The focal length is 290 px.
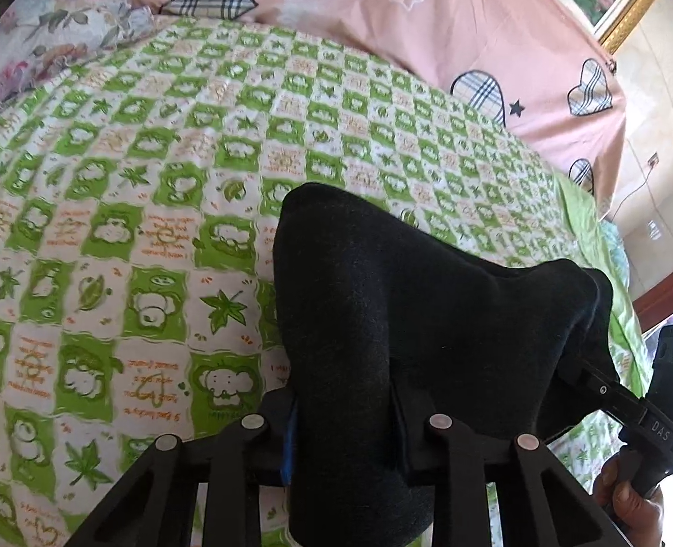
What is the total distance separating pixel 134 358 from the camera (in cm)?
12.2

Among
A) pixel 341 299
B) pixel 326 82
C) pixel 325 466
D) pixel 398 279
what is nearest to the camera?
pixel 325 466

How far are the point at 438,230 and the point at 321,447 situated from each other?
0.833ft

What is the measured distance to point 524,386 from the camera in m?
0.12

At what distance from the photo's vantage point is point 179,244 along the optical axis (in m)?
0.17

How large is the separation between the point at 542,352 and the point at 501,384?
0.03m

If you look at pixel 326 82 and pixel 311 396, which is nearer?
pixel 311 396

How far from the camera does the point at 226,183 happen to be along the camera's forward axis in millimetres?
211

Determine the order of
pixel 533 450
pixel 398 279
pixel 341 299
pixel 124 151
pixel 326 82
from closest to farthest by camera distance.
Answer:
1. pixel 533 450
2. pixel 341 299
3. pixel 398 279
4. pixel 124 151
5. pixel 326 82

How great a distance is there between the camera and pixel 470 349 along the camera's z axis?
134 millimetres

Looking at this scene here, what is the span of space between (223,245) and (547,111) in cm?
77.6

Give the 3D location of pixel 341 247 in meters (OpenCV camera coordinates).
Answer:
(0.002, -0.011, 0.118)

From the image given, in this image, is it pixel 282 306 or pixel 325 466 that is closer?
pixel 325 466

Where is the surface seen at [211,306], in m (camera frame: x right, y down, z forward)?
(-0.072, 0.018, 0.157)

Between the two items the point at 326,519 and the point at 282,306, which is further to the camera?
the point at 282,306

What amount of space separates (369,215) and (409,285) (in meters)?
0.04

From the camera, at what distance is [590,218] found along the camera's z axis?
1.979ft

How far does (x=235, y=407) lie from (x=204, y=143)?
211 millimetres

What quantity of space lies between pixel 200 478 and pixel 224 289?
119 mm

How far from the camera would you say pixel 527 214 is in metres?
0.42

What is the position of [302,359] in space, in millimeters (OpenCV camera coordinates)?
(-12, 30, 101)

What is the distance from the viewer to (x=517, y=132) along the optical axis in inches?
21.81

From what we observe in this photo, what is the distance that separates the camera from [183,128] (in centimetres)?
21.9
